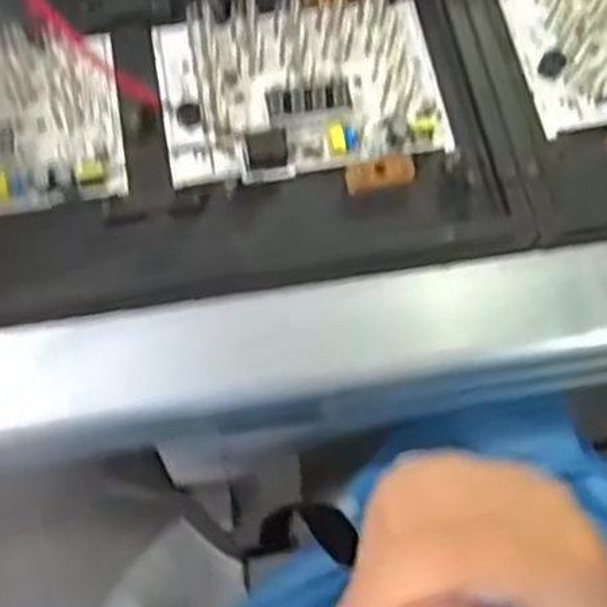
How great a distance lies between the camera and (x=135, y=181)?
40.9cm

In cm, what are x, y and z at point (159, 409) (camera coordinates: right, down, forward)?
(-8.7, 6.3, 53.1)

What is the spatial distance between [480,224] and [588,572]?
0.631 feet

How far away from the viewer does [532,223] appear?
0.408 m

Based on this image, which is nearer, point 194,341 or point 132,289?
point 132,289

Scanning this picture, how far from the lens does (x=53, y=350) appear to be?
0.497 metres

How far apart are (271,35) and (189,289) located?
13.5 cm

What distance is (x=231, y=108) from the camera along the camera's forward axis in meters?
0.426

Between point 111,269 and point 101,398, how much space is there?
5.48 inches

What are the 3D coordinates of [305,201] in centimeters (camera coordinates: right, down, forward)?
(0.1, -4.9, 41.6)

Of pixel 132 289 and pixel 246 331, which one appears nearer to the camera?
pixel 132 289

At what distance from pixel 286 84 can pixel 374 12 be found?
58 mm

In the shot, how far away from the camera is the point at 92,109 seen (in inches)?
16.41

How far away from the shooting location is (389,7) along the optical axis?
0.445m

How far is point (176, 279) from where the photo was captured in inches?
16.06

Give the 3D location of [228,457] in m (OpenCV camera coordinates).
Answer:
(-0.047, 0.093, 0.547)

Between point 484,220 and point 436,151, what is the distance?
0.141 ft

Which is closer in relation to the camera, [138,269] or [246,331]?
[138,269]

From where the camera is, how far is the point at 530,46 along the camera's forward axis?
44.9 centimetres

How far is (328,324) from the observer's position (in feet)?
1.713

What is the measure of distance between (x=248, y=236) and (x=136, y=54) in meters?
0.114
